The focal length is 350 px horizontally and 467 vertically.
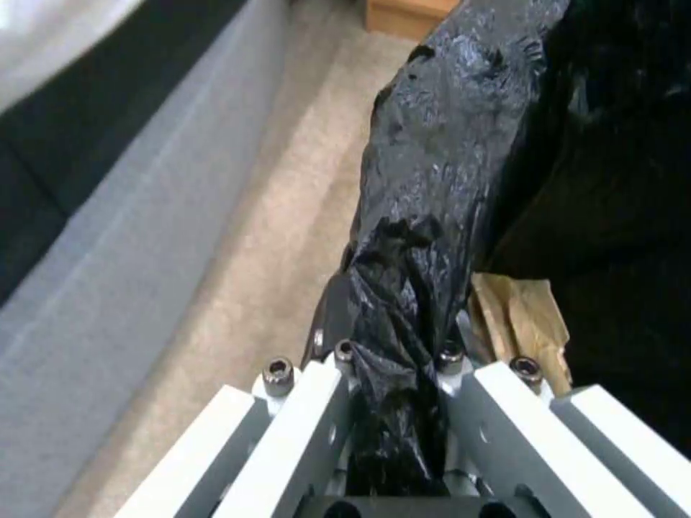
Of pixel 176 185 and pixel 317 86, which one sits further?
pixel 317 86

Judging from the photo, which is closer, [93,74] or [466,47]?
[466,47]

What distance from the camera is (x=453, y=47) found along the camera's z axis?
13.8 centimetres

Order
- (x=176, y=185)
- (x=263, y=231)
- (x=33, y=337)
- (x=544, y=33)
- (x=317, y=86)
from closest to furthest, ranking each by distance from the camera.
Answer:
(x=544, y=33) < (x=33, y=337) < (x=176, y=185) < (x=263, y=231) < (x=317, y=86)

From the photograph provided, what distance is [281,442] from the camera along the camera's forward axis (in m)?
0.073

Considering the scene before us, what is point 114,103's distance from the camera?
358 millimetres

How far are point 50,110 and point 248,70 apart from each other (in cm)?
31.7

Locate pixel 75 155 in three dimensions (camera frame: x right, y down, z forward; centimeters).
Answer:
(-26.0, -7.7, 33.3)

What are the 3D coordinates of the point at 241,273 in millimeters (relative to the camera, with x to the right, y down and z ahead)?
(-165, 13, 546)

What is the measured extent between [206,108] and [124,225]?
0.165 meters

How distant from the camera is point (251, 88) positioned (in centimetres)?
58.3

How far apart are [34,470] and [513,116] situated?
19.36 inches

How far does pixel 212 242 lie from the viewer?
53.5cm

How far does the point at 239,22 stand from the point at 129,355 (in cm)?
38.3

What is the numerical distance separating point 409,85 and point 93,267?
1.205 ft

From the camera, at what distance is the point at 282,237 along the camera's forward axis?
57.4 cm

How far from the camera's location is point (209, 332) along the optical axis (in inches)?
19.80

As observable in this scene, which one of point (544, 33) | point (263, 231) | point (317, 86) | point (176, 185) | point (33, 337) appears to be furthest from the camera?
point (317, 86)

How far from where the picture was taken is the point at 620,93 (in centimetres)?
14.8

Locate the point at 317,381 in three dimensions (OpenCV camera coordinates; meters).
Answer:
(-0.008, 0.023, 0.089)

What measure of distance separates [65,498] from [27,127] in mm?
321

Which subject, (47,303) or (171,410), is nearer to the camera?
(47,303)

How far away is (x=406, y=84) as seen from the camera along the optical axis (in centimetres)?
13.4
